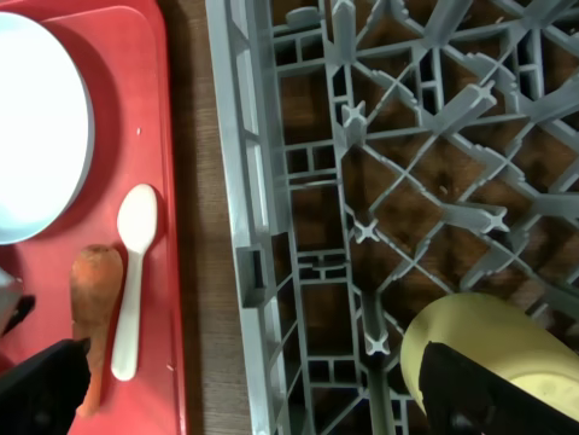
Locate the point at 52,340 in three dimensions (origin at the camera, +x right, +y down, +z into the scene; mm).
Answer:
(-205, 106, 319)

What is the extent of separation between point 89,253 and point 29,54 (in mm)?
173

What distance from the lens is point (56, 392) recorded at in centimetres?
7.7

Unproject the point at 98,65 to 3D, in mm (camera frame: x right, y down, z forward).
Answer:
(-151, -120, 294)

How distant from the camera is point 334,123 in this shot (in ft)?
0.827

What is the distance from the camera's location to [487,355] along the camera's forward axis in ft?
0.503

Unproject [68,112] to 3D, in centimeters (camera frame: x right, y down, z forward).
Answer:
(-17.7, -8.4, 29.6)

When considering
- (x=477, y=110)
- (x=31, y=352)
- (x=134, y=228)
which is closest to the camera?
(x=477, y=110)

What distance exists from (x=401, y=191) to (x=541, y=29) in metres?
0.116

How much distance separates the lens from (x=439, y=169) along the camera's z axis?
0.852 feet

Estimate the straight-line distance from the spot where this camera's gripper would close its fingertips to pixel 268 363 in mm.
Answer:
102

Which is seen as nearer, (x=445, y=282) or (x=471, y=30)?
(x=471, y=30)

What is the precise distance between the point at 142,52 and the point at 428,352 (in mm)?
286

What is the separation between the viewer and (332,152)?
0.853ft

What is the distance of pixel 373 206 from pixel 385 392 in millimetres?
119

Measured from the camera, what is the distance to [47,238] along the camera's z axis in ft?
1.027

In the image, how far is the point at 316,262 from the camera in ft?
0.858

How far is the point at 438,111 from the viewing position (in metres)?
0.243

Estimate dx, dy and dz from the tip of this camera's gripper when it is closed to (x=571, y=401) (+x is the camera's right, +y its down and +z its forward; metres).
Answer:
(0.106, 0.028, 0.049)

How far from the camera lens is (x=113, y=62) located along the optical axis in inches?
11.45

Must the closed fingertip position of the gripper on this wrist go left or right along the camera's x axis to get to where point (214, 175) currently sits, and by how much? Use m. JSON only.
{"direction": "left", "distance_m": 0.046}

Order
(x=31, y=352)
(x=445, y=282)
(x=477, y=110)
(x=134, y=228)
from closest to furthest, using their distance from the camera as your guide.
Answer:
(x=477, y=110), (x=445, y=282), (x=134, y=228), (x=31, y=352)

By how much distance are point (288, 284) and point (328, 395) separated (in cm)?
8.1

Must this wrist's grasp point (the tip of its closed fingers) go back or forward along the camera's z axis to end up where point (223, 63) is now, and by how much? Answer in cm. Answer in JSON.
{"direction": "forward", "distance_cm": 8.2}

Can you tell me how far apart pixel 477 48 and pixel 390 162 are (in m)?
0.086

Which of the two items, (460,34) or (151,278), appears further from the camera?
(151,278)

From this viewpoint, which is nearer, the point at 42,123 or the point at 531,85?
the point at 531,85
